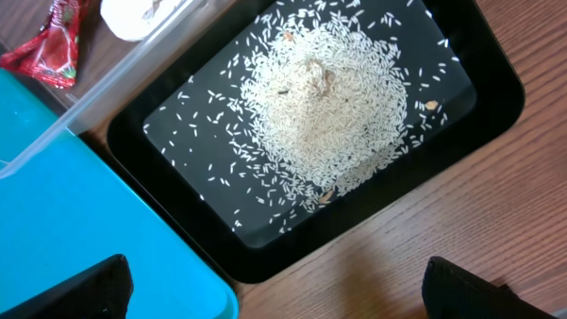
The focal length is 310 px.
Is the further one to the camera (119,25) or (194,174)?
(194,174)

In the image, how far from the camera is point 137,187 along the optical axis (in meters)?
0.29

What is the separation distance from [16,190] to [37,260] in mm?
83

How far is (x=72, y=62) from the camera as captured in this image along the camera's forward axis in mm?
247

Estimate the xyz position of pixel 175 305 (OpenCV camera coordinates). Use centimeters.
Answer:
(-12.0, 16.2, 33.6)

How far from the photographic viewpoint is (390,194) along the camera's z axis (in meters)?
0.26

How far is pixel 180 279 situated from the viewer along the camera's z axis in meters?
0.33

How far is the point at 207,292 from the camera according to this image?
1.078 feet

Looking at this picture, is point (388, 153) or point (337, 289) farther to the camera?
point (337, 289)

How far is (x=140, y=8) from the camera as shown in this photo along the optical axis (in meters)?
0.21

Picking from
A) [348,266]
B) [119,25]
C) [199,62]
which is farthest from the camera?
[348,266]

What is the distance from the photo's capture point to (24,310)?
5.9 centimetres

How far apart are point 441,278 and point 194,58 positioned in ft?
0.76

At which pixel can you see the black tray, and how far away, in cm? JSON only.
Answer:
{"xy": [500, 87], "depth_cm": 22.9}

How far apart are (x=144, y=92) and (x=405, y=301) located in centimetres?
32.8

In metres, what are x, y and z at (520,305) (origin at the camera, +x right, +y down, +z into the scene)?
(0.050, 0.031, 0.065)

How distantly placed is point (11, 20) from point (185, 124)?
166 millimetres

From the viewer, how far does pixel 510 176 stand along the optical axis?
0.28m
